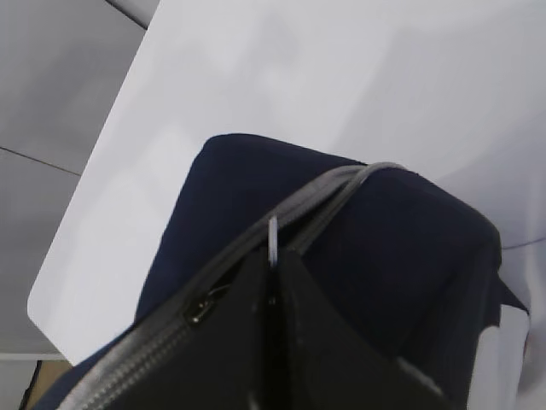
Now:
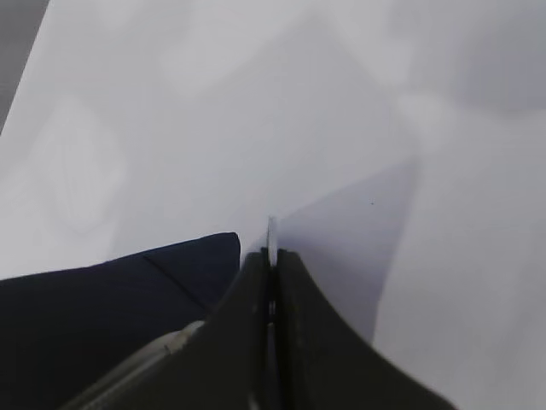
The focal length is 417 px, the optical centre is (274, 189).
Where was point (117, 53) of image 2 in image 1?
[212, 95]
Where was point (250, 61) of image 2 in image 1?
[339, 102]
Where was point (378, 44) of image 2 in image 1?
[458, 90]
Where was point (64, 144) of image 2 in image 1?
[159, 171]
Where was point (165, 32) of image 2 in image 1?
[258, 79]
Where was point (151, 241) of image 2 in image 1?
hidden
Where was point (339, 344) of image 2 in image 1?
on the gripper
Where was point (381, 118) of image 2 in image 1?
[464, 149]
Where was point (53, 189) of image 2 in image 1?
[147, 209]
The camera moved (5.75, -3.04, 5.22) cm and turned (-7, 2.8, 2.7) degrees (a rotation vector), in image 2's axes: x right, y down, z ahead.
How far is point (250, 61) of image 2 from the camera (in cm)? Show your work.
In image 1: (339, 102)
Lens distortion: small
Without the rotation = (339, 102) rotated by (7, -2.8, -2.7) degrees = (315, 45)
Disparity in x = 315 − 250 = 65 px
Pixels from centre = 315 − 274 = 41 px
Depth = (focal length × move right − pixels from centre × move ahead) / disparity = (417 × 5.75 − 41 × 5.22) / 65 = (2397.75 − 214.02) / 65 = 2183.73 / 65 = 33.6 cm
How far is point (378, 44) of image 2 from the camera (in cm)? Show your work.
In image 1: (458, 90)
Lens distortion: small
Without the rotation = (458, 90) rotated by (7, -2.8, -2.7) degrees = (435, 29)
Disparity in x = 435 − 378 = 57 px
Pixels from centre = 435 − 274 = 161 px
Depth = (focal length × move right − pixels from centre × move ahead) / disparity = (417 × 5.75 − 161 × 5.22) / 57 = (2397.75 − 840.42) / 57 = 1557.33 / 57 = 27.3 cm
